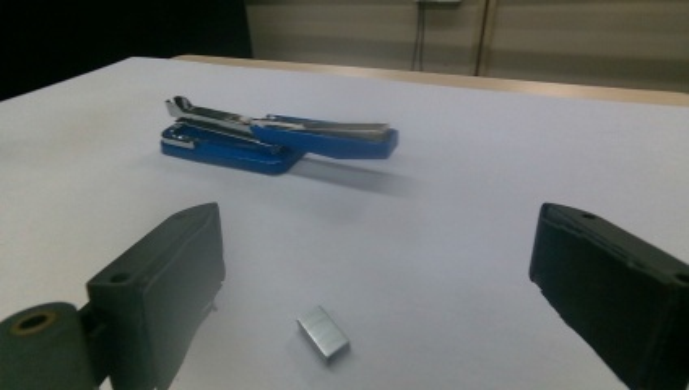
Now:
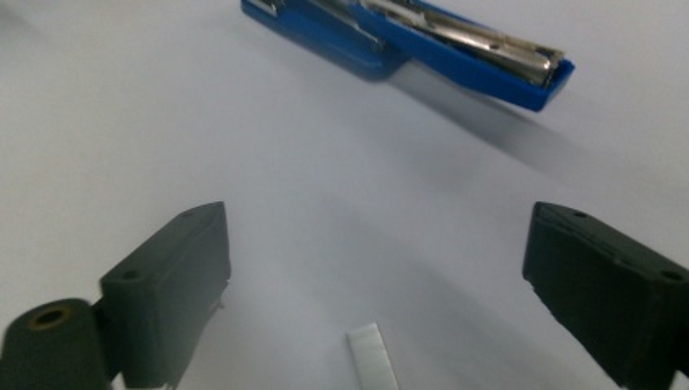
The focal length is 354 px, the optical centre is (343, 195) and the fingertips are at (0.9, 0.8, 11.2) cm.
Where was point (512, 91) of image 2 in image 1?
[367, 151]
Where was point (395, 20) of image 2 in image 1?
[284, 130]
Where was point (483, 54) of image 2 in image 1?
[343, 134]
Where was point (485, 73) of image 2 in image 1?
[348, 144]
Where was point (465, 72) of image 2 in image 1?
[337, 148]
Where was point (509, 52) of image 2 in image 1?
[358, 129]
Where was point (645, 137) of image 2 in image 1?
[456, 168]
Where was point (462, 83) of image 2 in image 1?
[337, 157]
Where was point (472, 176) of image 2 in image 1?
[362, 211]
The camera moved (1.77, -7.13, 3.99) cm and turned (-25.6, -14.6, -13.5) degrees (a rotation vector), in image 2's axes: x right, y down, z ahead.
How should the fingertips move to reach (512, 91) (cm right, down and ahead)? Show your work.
In image 1: (367, 151)
Lens distortion: small
Corrected for the turn = (367, 151) rotated by (25.6, 14.6, 13.5) degrees = (510, -19)
Disparity in y = -19 - 91 = -110 px
Pixels from centre = -19 - 195 = -214 px
Depth = (focal length * move down - pixels from centre * move ahead) / disparity = (354 * (-7.13) - (-214) * 3.99) / (-110) = (-2524.02 - (-853.86)) / (-110) = -1670.16 / (-110) = 15.2 cm
Right of the camera = (x - centre x) * depth / focal length = (512 - 343) * 15.2 / 354 = 7.3 cm
Down from the camera = (y - centre y) * depth / focal length = (91 - 195) * 15.2 / 354 = -4.5 cm
Offset = (right, down, depth) - fingertips = (7.3, -4.5, 15.2) - (0.9, 0.8, 11.2) = (6.4, -5.3, 4.0) cm
Would the fingertips close on that exact spot? no
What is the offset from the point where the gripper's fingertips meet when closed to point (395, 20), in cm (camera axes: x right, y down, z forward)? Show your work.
In image 1: (284, 130)
Lens distortion: small
Corrected for the turn = (284, 130) rotated by (25.6, 14.6, 13.5) degrees = (415, -65)
Disparity in y = -65 - 20 = -85 px
Pixels from centre = -65 - 195 = -260 px
Depth = (focal length * move down - pixels from centre * move ahead) / disparity = (354 * (-7.13) - (-260) * 3.99) / (-85) = (-2524.02 - (-1037.4)) / (-85) = -1486.62 / (-85) = 17.5 cm
Right of the camera = (x - centre x) * depth / focal length = (395 - 343) * 17.5 / 354 = 2.6 cm
Down from the camera = (y - centre y) * depth / focal length = (20 - 195) * 17.5 / 354 = -8.7 cm
Offset = (right, down, depth) - fingertips = (2.6, -8.7, 17.5) - (0.9, 0.8, 11.2) = (1.7, -9.5, 6.3) cm
Would the fingertips close on that exact spot? no
